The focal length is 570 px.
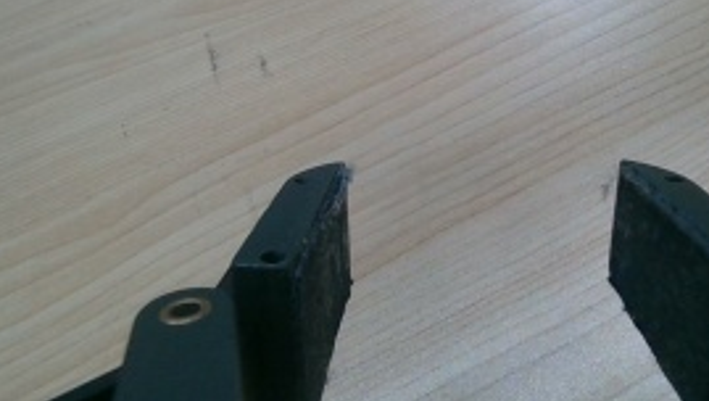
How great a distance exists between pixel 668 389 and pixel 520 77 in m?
0.118

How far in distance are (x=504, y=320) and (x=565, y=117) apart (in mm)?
77

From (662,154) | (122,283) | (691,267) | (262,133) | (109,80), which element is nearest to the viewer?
(691,267)

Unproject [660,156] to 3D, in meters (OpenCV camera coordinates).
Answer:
(0.098, -0.014, 0.173)

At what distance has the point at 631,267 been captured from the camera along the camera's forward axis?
9.7cm

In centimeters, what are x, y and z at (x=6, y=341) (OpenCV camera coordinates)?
(-11.4, 4.7, 20.7)

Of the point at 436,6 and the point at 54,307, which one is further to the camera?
the point at 436,6

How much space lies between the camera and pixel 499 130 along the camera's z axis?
7.74 inches

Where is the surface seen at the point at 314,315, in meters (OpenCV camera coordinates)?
(-0.005, 0.016, 0.084)

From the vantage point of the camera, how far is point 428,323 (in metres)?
0.166

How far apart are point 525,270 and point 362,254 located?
0.052m

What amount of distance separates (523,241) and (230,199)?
0.106 meters

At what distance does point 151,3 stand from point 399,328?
0.741 feet

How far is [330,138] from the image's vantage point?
217 mm

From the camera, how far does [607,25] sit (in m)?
0.210

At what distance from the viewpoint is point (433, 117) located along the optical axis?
208 mm

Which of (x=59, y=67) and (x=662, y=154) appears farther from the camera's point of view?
(x=59, y=67)

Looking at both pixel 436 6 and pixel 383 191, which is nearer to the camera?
pixel 383 191

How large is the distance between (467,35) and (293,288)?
17.9 centimetres

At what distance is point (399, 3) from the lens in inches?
9.85

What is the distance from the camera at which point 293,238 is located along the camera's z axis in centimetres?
8.1

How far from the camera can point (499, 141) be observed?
0.194m

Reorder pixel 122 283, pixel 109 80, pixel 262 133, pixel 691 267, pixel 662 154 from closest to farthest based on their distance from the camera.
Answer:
pixel 691 267
pixel 662 154
pixel 122 283
pixel 262 133
pixel 109 80
